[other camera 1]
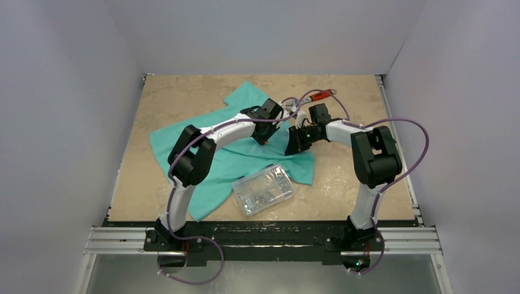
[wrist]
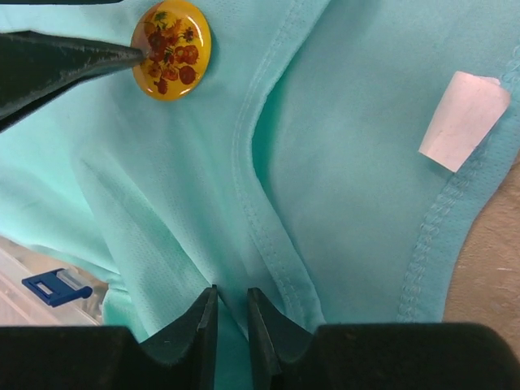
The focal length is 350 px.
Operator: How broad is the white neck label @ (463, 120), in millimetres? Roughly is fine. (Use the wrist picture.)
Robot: ~16 millimetres
